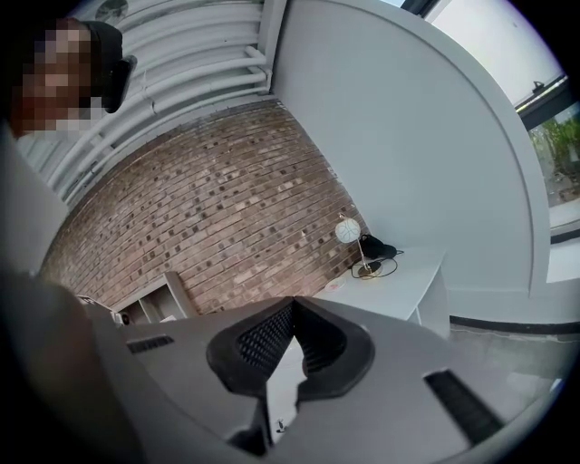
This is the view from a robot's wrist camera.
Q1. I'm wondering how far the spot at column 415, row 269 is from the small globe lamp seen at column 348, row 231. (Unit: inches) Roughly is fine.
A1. About 15 inches, straight-line.

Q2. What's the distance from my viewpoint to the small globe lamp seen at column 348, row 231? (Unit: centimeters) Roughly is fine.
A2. I'd estimate 66 centimeters.

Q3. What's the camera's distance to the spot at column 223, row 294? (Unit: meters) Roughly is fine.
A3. Close to 0.74 meters.

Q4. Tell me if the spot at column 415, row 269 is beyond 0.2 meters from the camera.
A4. Yes

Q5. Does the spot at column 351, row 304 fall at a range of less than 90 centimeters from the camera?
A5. Yes

